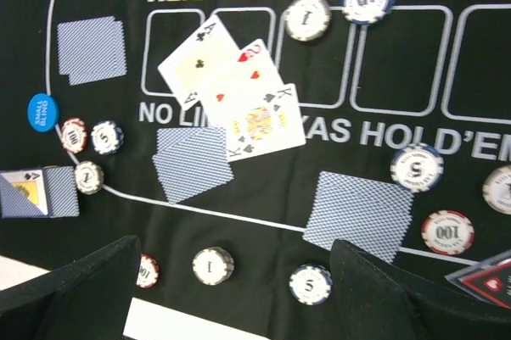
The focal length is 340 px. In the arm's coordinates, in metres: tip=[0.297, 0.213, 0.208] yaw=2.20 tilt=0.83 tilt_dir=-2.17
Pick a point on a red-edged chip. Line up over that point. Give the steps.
Red-edged chip: pixel (148, 275)
Where the gripper would land: (306, 201)
Offset right in the image ≈ -0.189 m
Offset up in the image ≈ -0.099 m
Image right, in the arm's axes = (cos(yaw), sin(yaw)) = (cos(2.20), sin(2.20)) = (-0.589, 0.808)
Image up, in the arm's axes = (-sin(yaw), cos(yaw)) = (-0.808, -0.589)
Move = offset right × image right + offset up × image up = -0.189 × (-0.589, 0.808) + (-0.099) × (-0.808, -0.589) = (0.191, -0.094) m
Target = tip + move = (0.297, 0.213) + (0.191, -0.094) = (0.488, 0.119) m
Distance to move = √(0.191² + (-0.094)²) = 0.213 m
Lined up to begin with (within 0.02 m)? 0.213 ≥ 0.02, so no
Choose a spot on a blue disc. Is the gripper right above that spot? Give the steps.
Blue disc: pixel (42, 112)
Where the gripper would land: (306, 201)
Offset right in the image ≈ -0.348 m
Offset up in the image ≈ 0.106 m
Image right, in the arm's axes = (cos(yaw), sin(yaw)) = (cos(2.20), sin(2.20)) = (-0.589, 0.808)
Image up, in the arm's axes = (-sin(yaw), cos(yaw)) = (-0.808, -0.589)
Move = offset right × image right + offset up × image up = -0.348 × (-0.589, 0.808) + 0.106 × (-0.808, -0.589) = (0.119, -0.344) m
Target = tip + move = (0.297, 0.213) + (0.119, -0.344) = (0.416, -0.131) m
Distance to move = √(0.119² + (-0.344)²) = 0.364 m
Lined up (within 0.02 m)? 0.364 ≥ 0.02, so no
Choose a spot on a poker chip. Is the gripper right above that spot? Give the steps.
Poker chip: pixel (446, 231)
Where the gripper would land: (306, 201)
Offset right in the image ≈ 0.126 m
Offset up in the image ≈ -0.020 m
Image right, in the arm's axes = (cos(yaw), sin(yaw)) = (cos(2.20), sin(2.20)) = (-0.589, 0.808)
Image up, in the arm's axes = (-sin(yaw), cos(yaw)) = (-0.808, -0.589)
Move = offset right × image right + offset up × image up = 0.126 × (-0.589, 0.808) + (-0.020) × (-0.808, -0.589) = (-0.058, 0.114) m
Target = tip + move = (0.297, 0.213) + (-0.058, 0.114) = (0.239, 0.327) m
Distance to move = √((-0.058)² + 0.114²) = 0.128 m
Lined up (within 0.02 m)? 0.128 ≥ 0.02, so no
